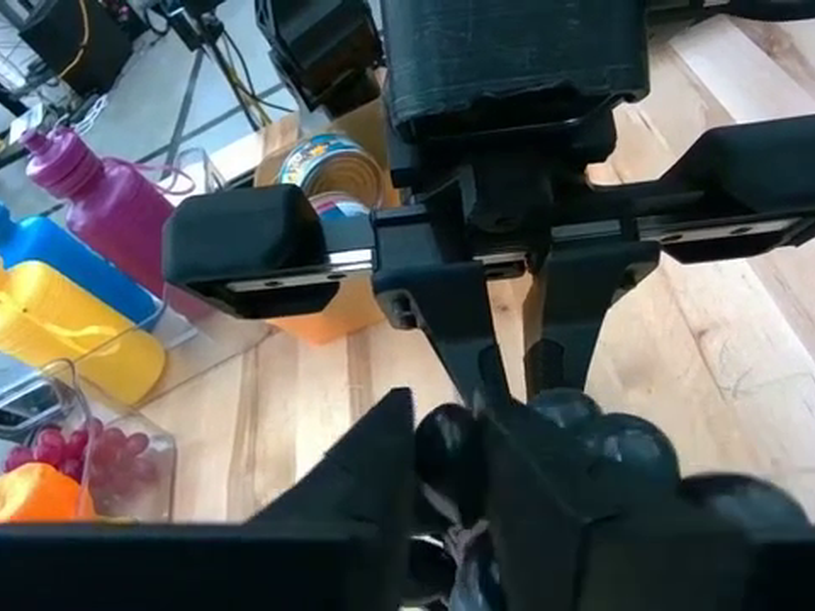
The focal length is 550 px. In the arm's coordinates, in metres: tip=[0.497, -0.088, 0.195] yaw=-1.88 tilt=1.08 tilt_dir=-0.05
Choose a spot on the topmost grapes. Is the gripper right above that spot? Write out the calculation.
Topmost grapes: at (452, 450)
Spot straight below the gripper: (446, 406)
Offset right in the picture: about 0.001 m
Offset up in the picture: about -0.010 m
Picture right, in the arm's axes = (cos(yaw), sin(yaw)) = (cos(-1.88), sin(-1.88)) = (-0.304, -0.953)
Picture up, in the arm's axes = (-sin(yaw), cos(yaw)) = (0.953, -0.304)
Move = offset right * picture right + offset up * picture up = 0.001 * (-0.304, -0.953) + (-0.010) * (0.953, -0.304) = (-0.010, 0.002) m
New position = tip + move = (0.497, -0.088) + (-0.010, 0.002) = (0.487, -0.086) m
Distance to move = sqrt((-0.010)^2 + 0.002^2) = 0.010 m
Lined up (within 0.02 m)? 0.010 < 0.02, so yes
